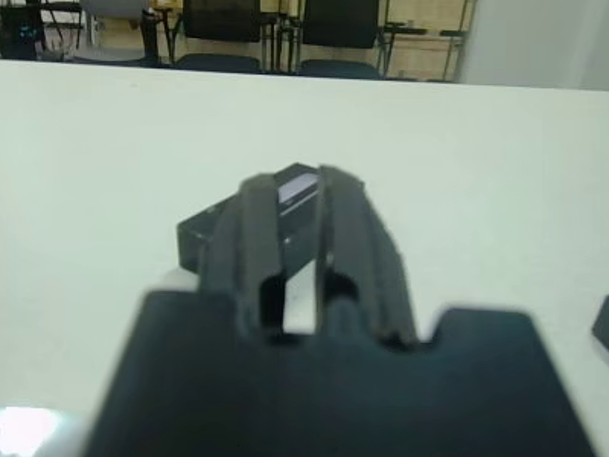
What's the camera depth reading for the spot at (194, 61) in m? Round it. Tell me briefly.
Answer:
About 2.35 meters.
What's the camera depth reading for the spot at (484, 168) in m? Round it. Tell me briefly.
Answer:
About 0.39 meters.
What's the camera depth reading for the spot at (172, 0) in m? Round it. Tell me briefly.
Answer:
About 2.60 meters.
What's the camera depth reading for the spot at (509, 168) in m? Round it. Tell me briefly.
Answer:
About 0.39 meters.
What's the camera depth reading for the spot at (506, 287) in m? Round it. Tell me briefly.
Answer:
About 0.24 meters.
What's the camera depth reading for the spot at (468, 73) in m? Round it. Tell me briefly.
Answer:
About 2.81 meters.
